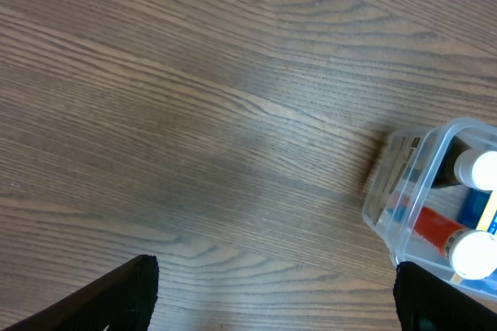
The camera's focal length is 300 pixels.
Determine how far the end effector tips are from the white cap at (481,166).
192 mm
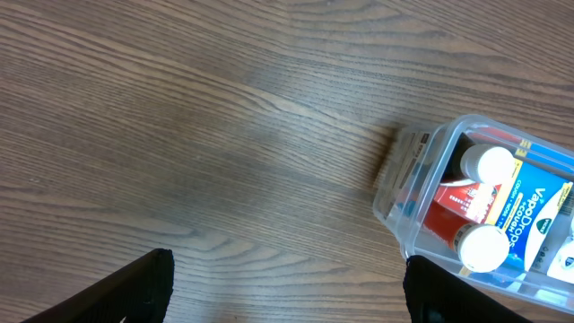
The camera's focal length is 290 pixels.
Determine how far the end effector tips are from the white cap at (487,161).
191 mm
